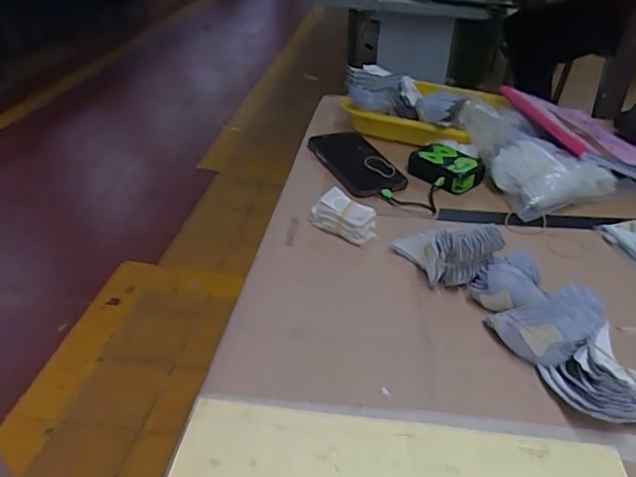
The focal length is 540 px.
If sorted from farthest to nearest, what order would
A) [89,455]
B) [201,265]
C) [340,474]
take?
1. [201,265]
2. [89,455]
3. [340,474]

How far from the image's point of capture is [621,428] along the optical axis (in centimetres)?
39.5

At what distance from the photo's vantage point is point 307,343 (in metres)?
0.470

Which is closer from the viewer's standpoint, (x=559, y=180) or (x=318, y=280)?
(x=318, y=280)

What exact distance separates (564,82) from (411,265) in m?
1.965

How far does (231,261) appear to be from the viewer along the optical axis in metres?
1.667

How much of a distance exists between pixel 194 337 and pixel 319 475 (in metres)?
1.085

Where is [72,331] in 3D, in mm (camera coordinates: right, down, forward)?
(-631, 240, 1427)

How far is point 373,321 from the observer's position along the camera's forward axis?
50.1 cm

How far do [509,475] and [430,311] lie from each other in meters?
0.173

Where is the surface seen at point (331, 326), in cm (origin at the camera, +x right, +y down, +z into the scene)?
(1.3, 8.0, 49.0)

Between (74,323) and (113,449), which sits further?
(74,323)

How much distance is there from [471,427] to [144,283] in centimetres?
131.1

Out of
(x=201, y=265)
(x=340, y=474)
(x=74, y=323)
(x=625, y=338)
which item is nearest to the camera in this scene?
(x=340, y=474)

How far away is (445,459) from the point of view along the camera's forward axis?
37.8 centimetres

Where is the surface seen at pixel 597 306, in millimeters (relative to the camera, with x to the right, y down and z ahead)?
(230, 56, 428)

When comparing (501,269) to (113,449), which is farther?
(113,449)

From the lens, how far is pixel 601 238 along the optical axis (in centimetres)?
60.9

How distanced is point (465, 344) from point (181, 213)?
1.618 meters

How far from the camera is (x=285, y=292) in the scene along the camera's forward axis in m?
0.518

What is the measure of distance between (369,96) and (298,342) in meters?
0.460

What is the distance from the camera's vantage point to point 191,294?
1.538 metres

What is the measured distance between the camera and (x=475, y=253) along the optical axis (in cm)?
51.3
